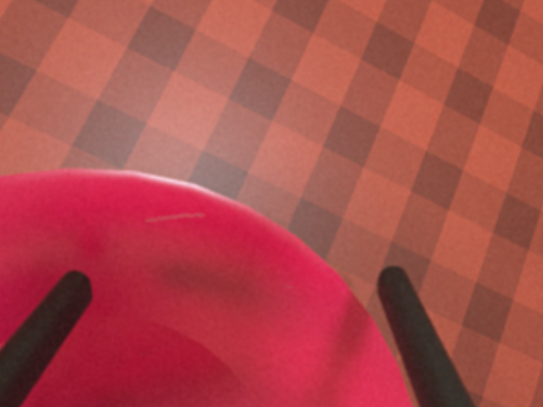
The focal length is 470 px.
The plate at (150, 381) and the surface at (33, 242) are 45 mm apart.
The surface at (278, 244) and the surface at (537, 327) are 96 mm apart.
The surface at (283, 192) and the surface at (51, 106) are 67 mm apart.
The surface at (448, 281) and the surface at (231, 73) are 91 mm apart.
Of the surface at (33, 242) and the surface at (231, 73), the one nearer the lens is the surface at (33, 242).
